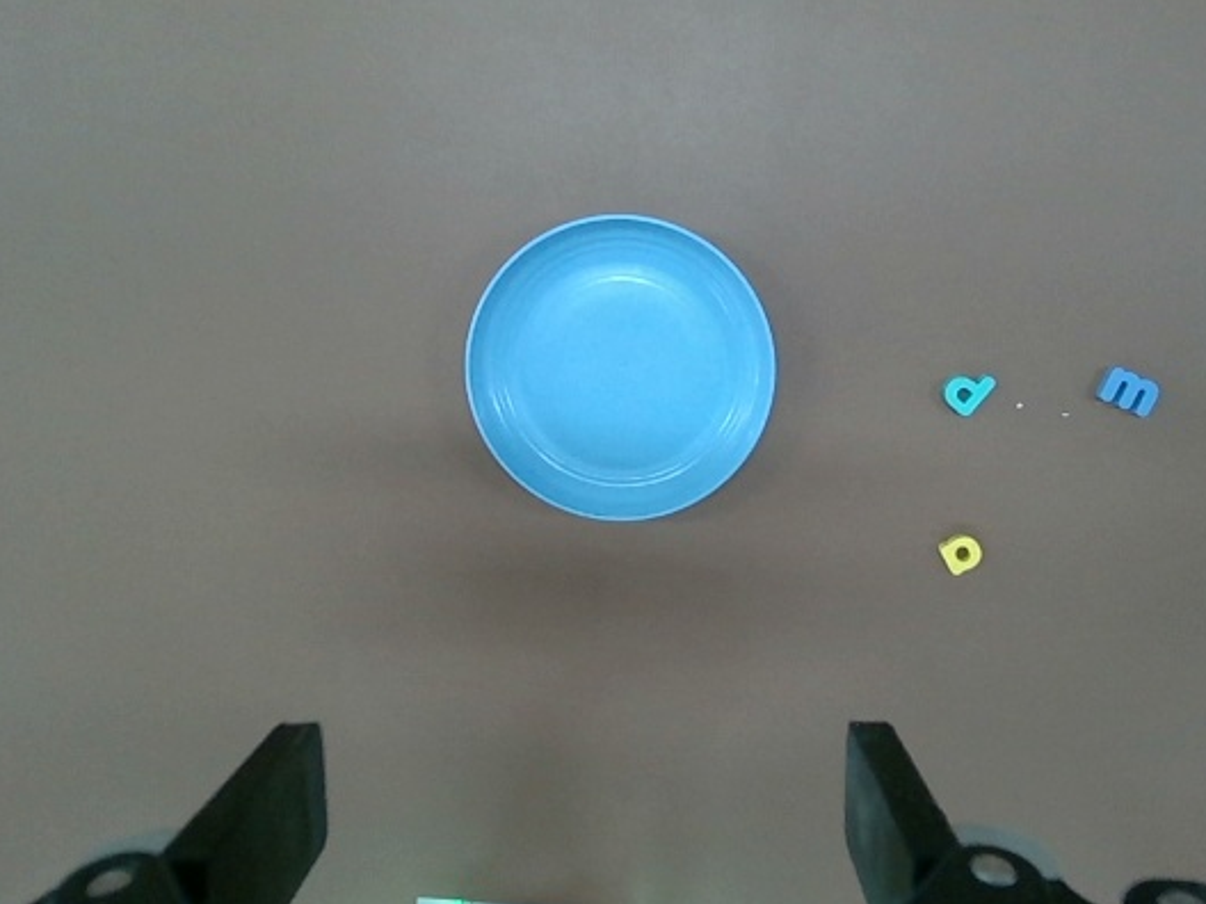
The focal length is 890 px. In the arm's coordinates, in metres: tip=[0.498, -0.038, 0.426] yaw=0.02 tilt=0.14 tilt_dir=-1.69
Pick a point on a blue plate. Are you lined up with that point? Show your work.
Blue plate: at (620, 366)
Where the gripper would land: (639, 357)
Offset right in the picture ~ -0.012 m
Offset up in the picture ~ -0.006 m
Picture right, in the arm's axes = (cos(yaw), sin(yaw)) = (cos(0.02), sin(0.02)) = (1.000, 0.020)
Picture up, in the arm's axes = (-sin(yaw), cos(yaw)) = (-0.020, 1.000)
Move = offset right * picture right + offset up * picture up = -0.012 * (1.000, 0.020) + (-0.006) * (-0.020, 1.000) = (-0.012, -0.006) m
Goal = tip + move = (0.498, -0.038) + (-0.012, -0.006) = (0.486, -0.044) m
Distance to move = sqrt((-0.012)**2 + (-0.006)**2) = 0.013 m
Lined up (within 0.02 m)? 0.013 < 0.02, so yes
